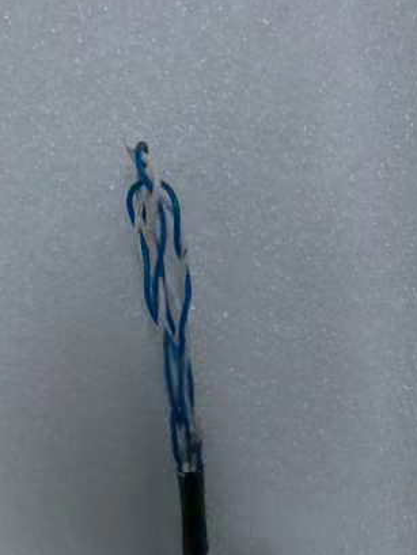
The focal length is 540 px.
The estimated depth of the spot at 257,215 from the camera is 10.2 centimetres.
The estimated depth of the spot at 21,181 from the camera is 9.8 centimetres.
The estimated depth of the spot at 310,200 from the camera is 10.2 centimetres.
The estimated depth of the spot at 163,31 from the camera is 9.7 centimetres.
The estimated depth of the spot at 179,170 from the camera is 10.0 centimetres.
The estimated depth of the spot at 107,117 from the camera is 9.8 centimetres.
